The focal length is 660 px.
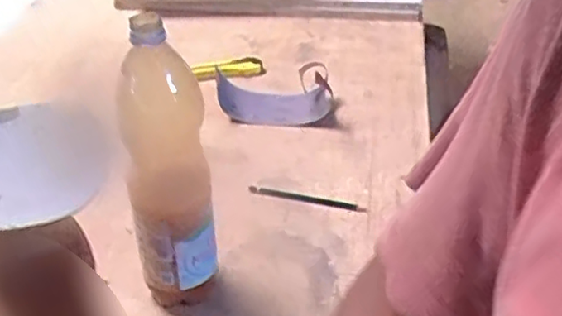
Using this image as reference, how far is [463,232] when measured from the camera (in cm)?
30.3

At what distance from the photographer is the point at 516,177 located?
0.26 meters

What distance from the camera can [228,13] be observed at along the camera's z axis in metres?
1.29

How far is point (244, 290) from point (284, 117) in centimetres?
36.2

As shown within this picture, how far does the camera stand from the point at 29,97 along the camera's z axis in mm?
1422

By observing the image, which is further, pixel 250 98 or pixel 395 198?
pixel 250 98

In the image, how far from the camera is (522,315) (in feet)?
0.75

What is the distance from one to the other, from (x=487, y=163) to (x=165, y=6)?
107.8 cm

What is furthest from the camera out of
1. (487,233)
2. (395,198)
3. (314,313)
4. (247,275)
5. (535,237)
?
(395,198)

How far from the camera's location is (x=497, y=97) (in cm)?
26.7

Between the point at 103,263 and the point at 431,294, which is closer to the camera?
the point at 431,294

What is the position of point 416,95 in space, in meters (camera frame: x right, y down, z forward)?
(0.219, -0.101, 1.064)

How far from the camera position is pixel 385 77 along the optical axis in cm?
111.7

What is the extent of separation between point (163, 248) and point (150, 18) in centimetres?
23.2

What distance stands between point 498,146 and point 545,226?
0.05 m

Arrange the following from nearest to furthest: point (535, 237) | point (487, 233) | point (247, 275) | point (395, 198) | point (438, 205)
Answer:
point (535, 237) → point (487, 233) → point (438, 205) → point (247, 275) → point (395, 198)

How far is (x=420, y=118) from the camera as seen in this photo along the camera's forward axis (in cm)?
102.2

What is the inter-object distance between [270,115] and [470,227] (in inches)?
29.55

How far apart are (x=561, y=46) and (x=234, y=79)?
88.9cm

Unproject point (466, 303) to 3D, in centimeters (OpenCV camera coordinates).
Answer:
(9.1, 7.1, 32.6)

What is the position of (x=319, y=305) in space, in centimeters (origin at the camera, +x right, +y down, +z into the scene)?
(4.2, 16.1, 72.2)

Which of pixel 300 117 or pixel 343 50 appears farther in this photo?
pixel 343 50

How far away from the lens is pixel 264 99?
1048 millimetres
